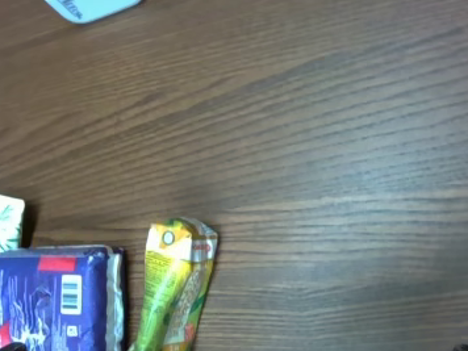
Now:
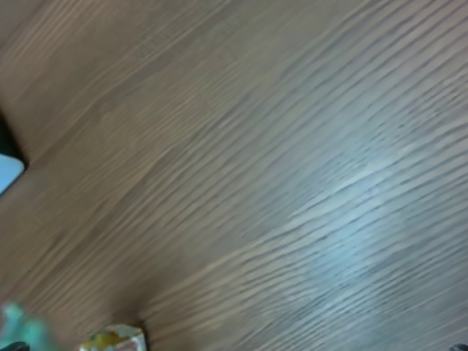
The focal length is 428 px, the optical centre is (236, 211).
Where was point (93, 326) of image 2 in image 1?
[155, 209]
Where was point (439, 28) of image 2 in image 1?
out of view
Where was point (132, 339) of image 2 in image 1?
[207, 241]
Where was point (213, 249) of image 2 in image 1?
[338, 183]
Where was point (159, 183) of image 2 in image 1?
[304, 85]
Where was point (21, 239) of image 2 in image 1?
[105, 80]
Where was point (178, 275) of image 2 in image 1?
[283, 194]
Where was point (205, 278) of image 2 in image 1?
[315, 210]
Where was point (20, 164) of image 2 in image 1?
out of view
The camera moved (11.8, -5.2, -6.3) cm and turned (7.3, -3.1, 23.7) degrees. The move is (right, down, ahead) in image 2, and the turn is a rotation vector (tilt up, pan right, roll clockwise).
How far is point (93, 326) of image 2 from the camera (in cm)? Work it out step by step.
Same point in image 1: (155, 209)
Lens distortion: small
Corrected for the turn = (155, 209) rotated by (-7.3, 3.1, -23.7) degrees = (195, 290)
Disparity in x = 195 - 93 = 102 px
Pixels from centre = 195 - 236 = -41 px
Depth = (focal length * move right - pixels from centre * move ahead) / disparity = (428 * 11.8 - (-41) * (-6.3)) / 102 = (5050.4 - 258.3) / 102 = 4792.1 / 102 = 47.0 cm
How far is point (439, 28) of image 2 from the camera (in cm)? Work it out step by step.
Same point in image 1: out of view, so can't triangulate
Depth: about 34.2 cm
